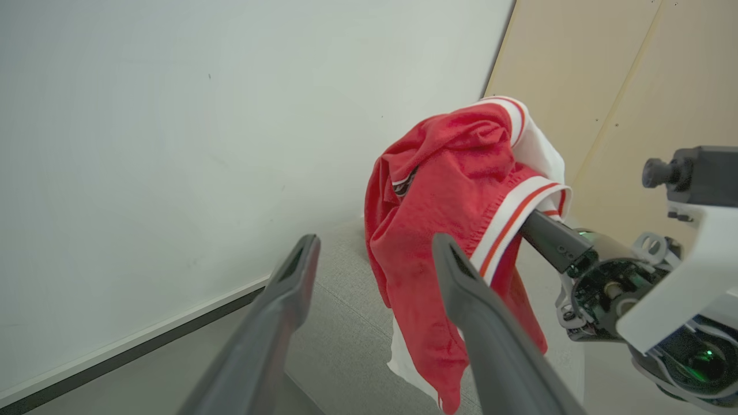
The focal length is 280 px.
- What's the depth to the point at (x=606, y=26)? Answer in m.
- ~1.053 m
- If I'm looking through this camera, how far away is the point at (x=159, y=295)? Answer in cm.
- ~60.1 cm
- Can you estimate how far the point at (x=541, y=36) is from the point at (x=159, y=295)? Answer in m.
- ~1.630 m
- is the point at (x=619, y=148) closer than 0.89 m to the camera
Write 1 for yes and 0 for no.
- 0
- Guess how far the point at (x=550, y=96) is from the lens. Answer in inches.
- ~48.2 in
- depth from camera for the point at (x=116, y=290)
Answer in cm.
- ~52.2 cm
